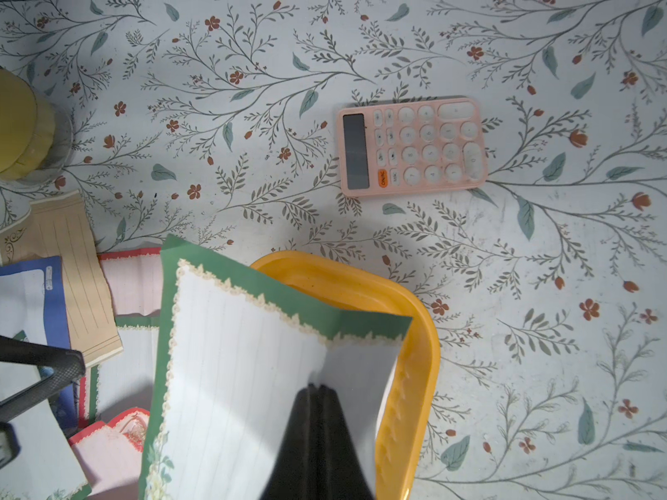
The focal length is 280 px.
I want to know how far the pink calculator at [410, 146] is from the plain tan sheet at [66, 259]. Answer in centimetres.
Answer: 37.6cm.
quick q: the surface at [54, 311] under 50cm from the cam?
Answer: Yes.
How far is the plain tan sheet at [66, 259] from me, looking through this camera? Answer in centimetres.
Answer: 28.7cm.
Give the depth of the pink calculator at [410, 146] relative to the camera. Answer in centimetres.
Answer: 27.8cm.
Report the depth value at the surface at [500, 56]. Answer in centimetres.
Answer: 29.5cm.
From the camera, how far is the surface at [96, 250]? Answer in centimetres.
Answer: 30.2cm.
How far is the surface at [114, 439] from where the picture was taken? Answer in centimetres.
Answer: 26.6cm.
Estimate depth: the surface at [69, 133]. Answer in centimetres.
Answer: 31.0cm.
